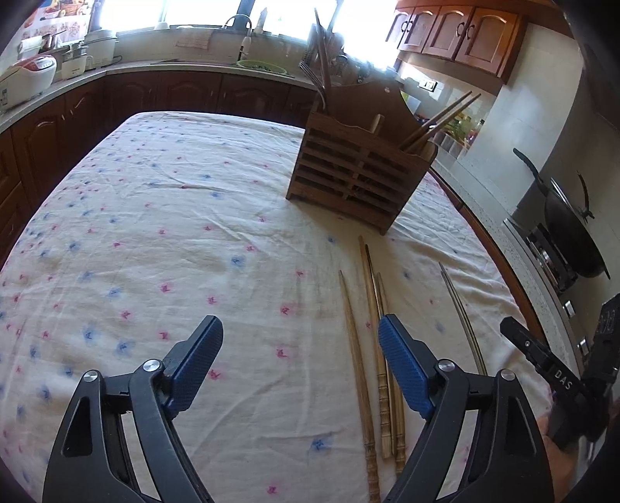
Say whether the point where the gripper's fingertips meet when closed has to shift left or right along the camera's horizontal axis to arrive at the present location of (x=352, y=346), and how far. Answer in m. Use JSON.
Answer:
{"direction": "right", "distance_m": 0.044}

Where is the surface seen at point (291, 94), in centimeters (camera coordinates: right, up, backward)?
(-3.6, 82.4, -103.8)

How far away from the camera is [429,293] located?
0.252 metres

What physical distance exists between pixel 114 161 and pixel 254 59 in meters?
1.513

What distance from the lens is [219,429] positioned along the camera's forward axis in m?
0.111

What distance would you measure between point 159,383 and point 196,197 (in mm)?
221

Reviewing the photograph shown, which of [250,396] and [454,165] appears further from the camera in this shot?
[454,165]

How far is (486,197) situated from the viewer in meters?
0.570

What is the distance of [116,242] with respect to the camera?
0.565ft

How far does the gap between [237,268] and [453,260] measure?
1.052ft

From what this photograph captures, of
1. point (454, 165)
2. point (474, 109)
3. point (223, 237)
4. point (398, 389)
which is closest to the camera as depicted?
point (398, 389)

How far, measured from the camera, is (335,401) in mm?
145

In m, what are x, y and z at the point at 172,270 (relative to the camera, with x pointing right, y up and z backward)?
(-0.103, -0.013, -0.176)

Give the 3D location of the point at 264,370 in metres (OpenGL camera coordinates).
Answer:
(-0.023, -0.079, -0.148)

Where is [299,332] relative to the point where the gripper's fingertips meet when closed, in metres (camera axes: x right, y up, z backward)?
(0.001, -0.025, -0.045)

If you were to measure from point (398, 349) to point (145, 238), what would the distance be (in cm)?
21.3

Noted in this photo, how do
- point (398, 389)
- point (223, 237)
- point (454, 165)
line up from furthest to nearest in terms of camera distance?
point (454, 165), point (223, 237), point (398, 389)

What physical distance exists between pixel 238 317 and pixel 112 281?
11.0cm

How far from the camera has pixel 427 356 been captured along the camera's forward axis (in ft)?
0.245

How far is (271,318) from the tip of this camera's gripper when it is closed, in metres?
0.053

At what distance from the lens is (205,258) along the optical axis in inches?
7.69

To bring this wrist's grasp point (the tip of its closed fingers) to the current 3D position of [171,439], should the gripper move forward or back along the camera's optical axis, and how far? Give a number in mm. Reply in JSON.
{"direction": "back", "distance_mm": 90}

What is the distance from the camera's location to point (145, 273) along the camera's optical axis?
0.165m

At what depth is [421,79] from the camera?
48.76 inches

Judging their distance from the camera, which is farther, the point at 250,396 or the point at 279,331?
the point at 279,331

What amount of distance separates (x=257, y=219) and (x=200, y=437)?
207mm

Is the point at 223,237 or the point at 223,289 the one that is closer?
the point at 223,289
